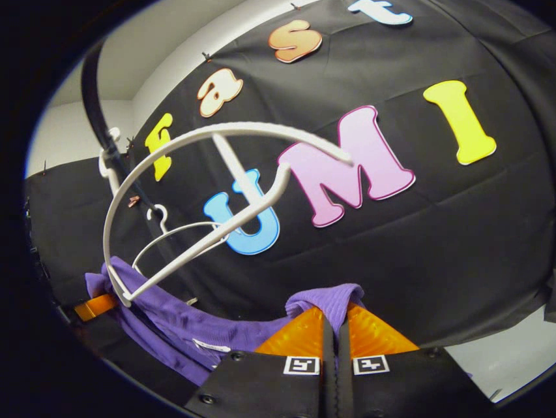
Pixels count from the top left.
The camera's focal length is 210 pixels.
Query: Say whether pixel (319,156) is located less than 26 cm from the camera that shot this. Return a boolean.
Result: false
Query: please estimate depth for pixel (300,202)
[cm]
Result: 63.4
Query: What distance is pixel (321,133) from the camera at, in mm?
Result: 562
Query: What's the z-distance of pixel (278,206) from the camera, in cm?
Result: 67.3
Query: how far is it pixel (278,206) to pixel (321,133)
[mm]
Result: 291
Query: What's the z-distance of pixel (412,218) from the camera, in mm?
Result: 495
